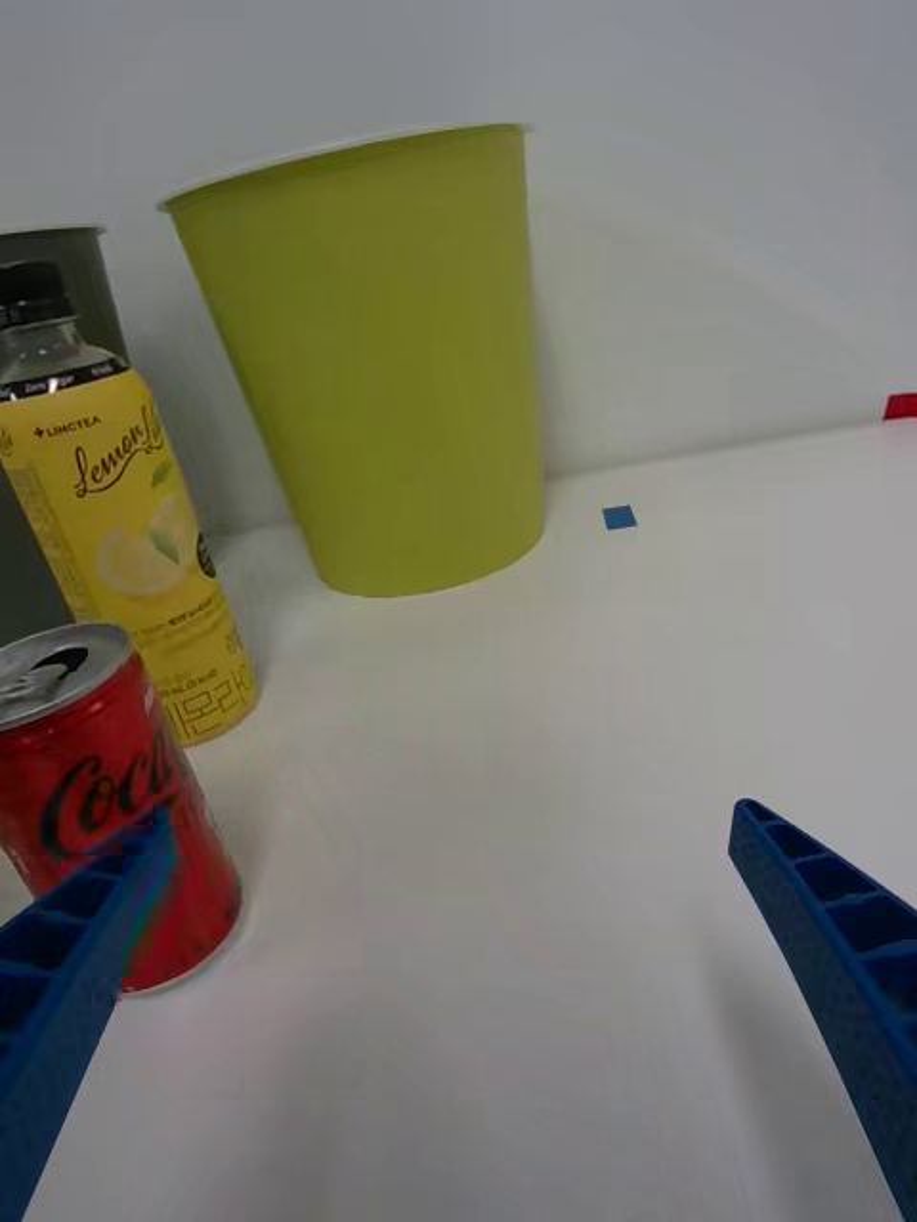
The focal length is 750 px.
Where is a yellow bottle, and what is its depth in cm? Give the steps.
Pixel: (86, 451)
Opposite edges: (35, 530), (180, 473)
Span in pixels = sqrt((180 - 35)^2 + (530 - 473)^2) = 156 px
Actual span ≈ 6.1 cm
Depth = focal length * actual span / span in pixels = 750 * 6.1 / 156 = 29.3 cm
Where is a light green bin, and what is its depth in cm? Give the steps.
Pixel: (386, 337)
Opposite edges: (339, 149), (438, 587)
Span in pixels = sqrt((438 - 339)^2 + (587 - 149)^2) = 449 px
Actual span ≈ 22.6 cm
Depth = focal length * actual span / span in pixels = 750 * 22.6 / 449 = 37.8 cm
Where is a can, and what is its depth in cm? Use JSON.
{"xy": [85, 739], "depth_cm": 19.0}
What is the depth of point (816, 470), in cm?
49.9
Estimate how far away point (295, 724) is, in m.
0.347
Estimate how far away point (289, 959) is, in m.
0.230
